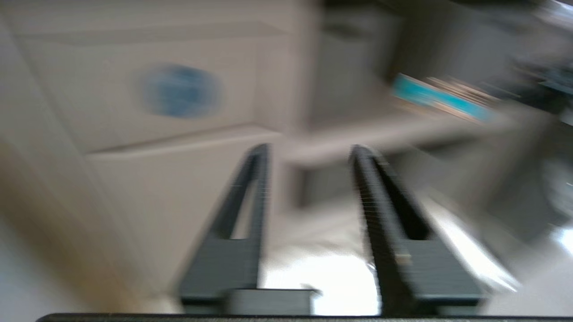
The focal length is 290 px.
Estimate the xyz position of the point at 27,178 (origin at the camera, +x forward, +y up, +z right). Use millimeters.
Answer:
(401, -20, -361)

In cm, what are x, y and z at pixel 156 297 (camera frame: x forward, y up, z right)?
(88.0, -40.6, -39.5)

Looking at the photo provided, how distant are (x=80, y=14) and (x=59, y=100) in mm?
132

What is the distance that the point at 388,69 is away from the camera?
3.082ft

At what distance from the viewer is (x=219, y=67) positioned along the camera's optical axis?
465 mm

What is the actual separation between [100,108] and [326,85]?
50.6 centimetres

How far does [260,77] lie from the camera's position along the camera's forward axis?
0.505m

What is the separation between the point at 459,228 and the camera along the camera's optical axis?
3.696 ft

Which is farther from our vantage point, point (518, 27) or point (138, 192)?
point (518, 27)

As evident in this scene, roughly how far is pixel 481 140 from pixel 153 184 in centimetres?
106.4

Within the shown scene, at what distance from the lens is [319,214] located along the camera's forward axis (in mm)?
1095

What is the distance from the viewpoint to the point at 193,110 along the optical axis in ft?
1.667

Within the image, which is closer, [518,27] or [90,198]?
[90,198]

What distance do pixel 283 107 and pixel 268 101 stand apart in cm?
3.8

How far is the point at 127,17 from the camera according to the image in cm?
35.5

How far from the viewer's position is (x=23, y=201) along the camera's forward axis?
0.419 metres

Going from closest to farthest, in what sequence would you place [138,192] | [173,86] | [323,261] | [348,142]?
[173,86], [138,192], [348,142], [323,261]

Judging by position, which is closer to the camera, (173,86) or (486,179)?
(173,86)

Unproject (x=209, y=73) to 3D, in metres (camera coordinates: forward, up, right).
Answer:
(0.467, 0.146, -0.123)

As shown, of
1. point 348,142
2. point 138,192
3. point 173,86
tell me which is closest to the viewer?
point 173,86

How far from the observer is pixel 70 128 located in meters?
0.434

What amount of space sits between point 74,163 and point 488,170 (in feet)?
4.094

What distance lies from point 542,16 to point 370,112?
481 mm
